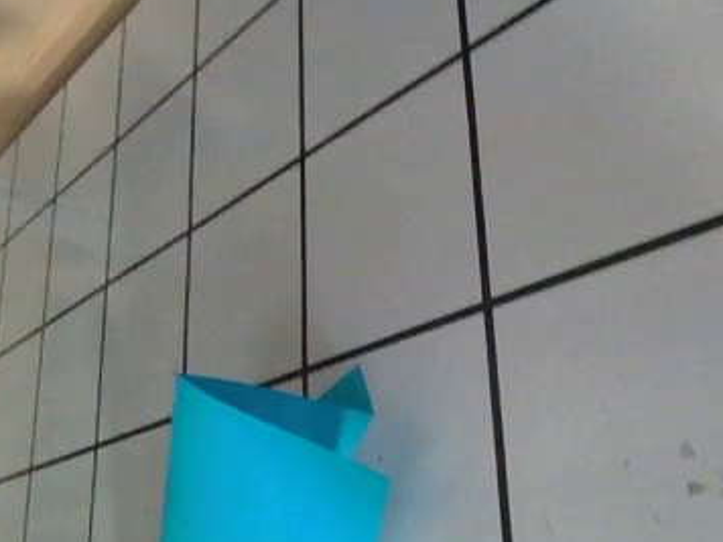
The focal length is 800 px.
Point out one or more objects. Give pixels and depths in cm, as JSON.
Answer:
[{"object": "blue sheet", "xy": [273, 540], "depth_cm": 27.1}]

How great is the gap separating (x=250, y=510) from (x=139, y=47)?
37.4 cm

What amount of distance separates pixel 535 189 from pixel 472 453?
88 millimetres

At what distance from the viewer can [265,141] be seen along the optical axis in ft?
1.31

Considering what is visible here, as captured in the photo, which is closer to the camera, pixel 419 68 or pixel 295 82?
pixel 419 68

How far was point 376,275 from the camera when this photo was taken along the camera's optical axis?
312mm

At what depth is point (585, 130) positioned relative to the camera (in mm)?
250

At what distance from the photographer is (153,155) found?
0.50 metres

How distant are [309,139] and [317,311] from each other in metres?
0.08

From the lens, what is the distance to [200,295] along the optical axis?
416 mm

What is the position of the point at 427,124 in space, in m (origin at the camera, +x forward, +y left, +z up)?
(0.309, -0.026, 0.055)

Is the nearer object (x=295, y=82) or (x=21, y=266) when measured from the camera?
(x=295, y=82)

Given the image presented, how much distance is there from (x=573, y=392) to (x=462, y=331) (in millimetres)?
52

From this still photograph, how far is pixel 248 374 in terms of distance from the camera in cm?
36.5

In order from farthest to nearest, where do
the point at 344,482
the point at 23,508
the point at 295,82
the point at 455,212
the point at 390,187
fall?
the point at 23,508
the point at 295,82
the point at 390,187
the point at 455,212
the point at 344,482

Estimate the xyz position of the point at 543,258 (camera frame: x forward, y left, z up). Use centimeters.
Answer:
(25.1, -5.8, 0.4)

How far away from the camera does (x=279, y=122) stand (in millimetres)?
394

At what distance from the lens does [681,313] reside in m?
0.21
